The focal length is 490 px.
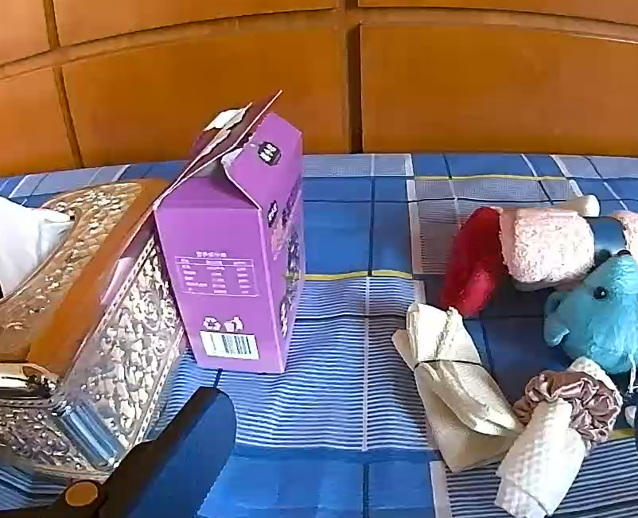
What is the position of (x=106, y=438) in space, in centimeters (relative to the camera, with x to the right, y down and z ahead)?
(-10.5, 8.3, 20.7)

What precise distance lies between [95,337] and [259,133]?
0.145m

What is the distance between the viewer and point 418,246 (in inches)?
15.81

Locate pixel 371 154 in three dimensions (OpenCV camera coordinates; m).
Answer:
(0.059, -0.119, 0.550)

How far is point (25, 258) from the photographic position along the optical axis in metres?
0.229

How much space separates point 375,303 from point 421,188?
0.178m

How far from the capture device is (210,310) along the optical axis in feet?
0.912

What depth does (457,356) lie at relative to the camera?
0.278 m

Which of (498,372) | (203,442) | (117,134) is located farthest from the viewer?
(117,134)

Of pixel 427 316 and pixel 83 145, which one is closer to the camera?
pixel 427 316

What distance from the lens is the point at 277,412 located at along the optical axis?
27.8 cm

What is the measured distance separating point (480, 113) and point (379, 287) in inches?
11.72

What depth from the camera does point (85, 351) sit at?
0.201 m

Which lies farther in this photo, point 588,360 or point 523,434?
point 588,360

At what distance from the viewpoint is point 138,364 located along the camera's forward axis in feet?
0.797

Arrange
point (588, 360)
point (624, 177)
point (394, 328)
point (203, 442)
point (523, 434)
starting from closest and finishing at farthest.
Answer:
point (203, 442) < point (523, 434) < point (588, 360) < point (394, 328) < point (624, 177)

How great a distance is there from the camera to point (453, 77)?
517 mm

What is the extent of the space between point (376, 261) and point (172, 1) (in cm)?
38.3

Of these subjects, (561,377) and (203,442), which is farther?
(561,377)

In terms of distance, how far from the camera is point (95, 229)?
0.253 meters

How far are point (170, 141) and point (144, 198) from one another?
0.344m

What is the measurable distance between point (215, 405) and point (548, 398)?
0.608ft

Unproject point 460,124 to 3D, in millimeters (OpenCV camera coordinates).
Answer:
(164, -161, 549)
